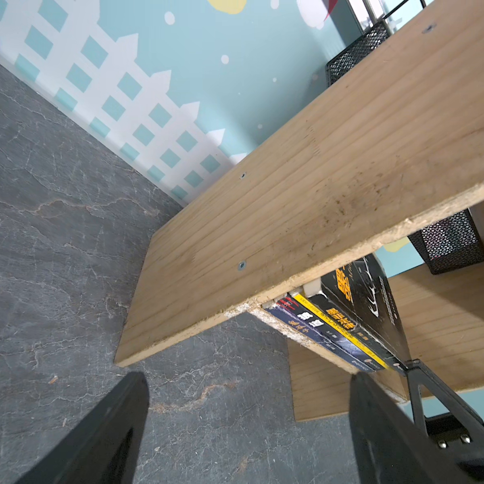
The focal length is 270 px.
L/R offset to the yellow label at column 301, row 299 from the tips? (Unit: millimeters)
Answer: 47 right
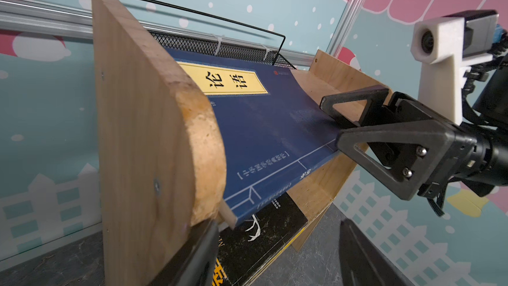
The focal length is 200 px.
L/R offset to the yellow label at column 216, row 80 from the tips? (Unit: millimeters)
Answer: 54 left
